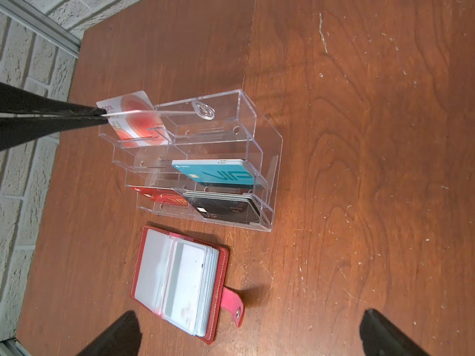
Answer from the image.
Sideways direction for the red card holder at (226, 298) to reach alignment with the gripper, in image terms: right.
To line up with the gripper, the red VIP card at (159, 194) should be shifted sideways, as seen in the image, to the right.
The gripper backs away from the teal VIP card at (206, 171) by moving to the right.
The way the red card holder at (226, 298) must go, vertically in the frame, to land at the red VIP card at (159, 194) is up.
